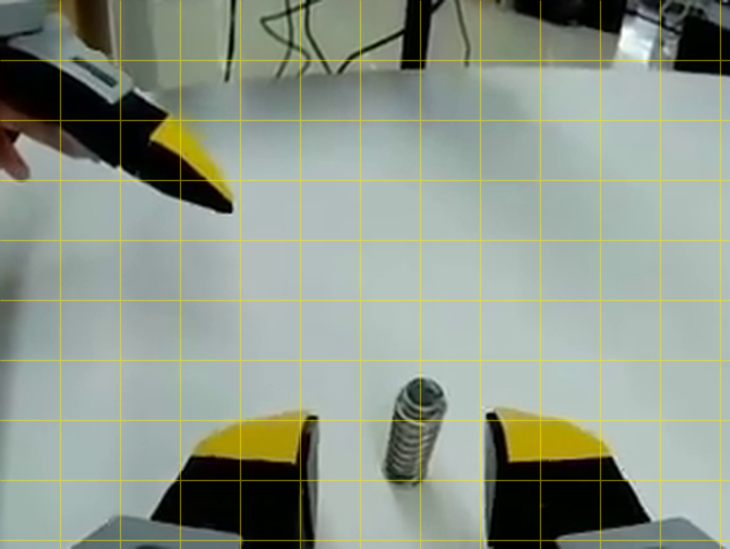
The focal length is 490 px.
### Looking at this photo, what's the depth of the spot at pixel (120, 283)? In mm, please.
The spot at pixel (120, 283) lies at roughly 241 mm from the camera.

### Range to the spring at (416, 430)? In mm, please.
In this image, the depth of the spring at (416, 430) is roughly 147 mm.

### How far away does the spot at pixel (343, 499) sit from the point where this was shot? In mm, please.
The spot at pixel (343, 499) sits 169 mm from the camera.

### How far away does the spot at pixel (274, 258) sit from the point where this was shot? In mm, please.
The spot at pixel (274, 258) is at a depth of 266 mm.

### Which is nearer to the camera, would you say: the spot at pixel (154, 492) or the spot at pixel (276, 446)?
Looking at the spot at pixel (154, 492) and the spot at pixel (276, 446), the camera sits closer to the spot at pixel (276, 446).

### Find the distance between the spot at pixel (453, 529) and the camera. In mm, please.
The estimated depth of the spot at pixel (453, 529) from the camera is 161 mm.

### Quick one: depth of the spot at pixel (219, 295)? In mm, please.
From the lens, the spot at pixel (219, 295) is about 242 mm away.

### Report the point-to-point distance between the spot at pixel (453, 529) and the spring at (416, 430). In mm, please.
The distance of the spot at pixel (453, 529) from the spring at (416, 430) is about 50 mm.

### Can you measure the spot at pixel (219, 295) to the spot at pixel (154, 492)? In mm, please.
A straight line from the spot at pixel (219, 295) to the spot at pixel (154, 492) would be 109 mm long.

